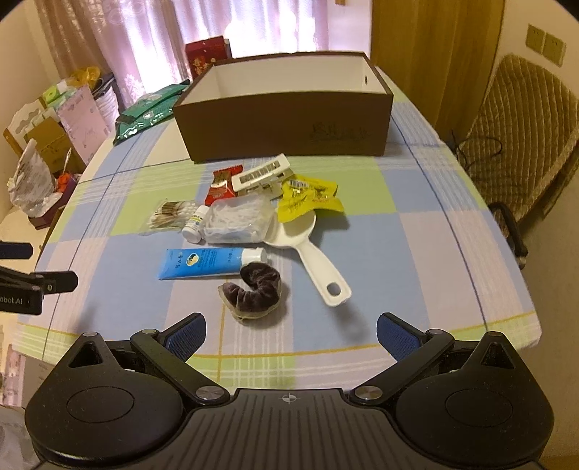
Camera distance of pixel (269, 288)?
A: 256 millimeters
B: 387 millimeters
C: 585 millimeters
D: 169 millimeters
A
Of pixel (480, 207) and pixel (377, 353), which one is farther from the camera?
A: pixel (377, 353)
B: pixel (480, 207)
B
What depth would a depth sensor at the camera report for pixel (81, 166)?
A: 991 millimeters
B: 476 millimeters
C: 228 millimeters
A
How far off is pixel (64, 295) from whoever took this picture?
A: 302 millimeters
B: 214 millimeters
A
